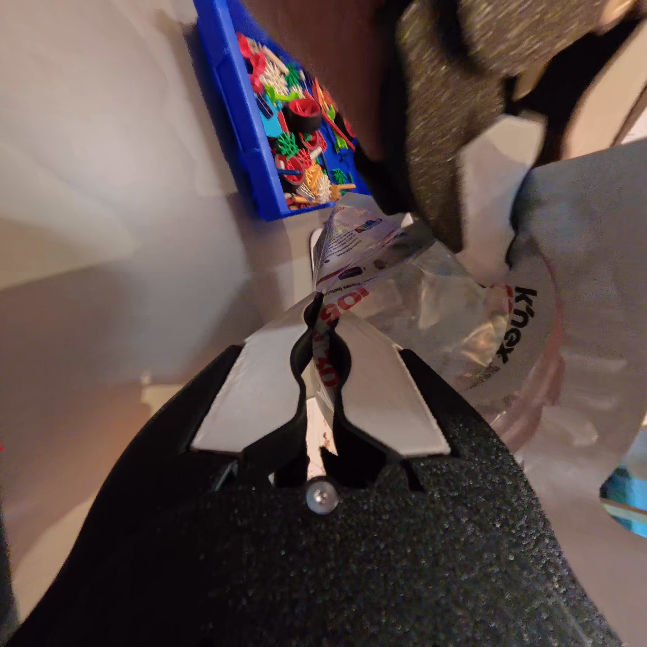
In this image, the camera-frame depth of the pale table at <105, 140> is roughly 206 mm.
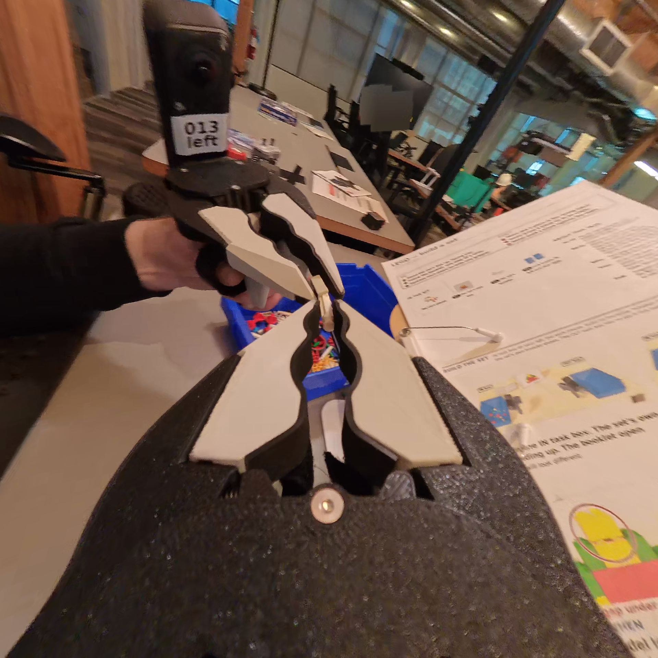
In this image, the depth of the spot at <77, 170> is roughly 495 mm.
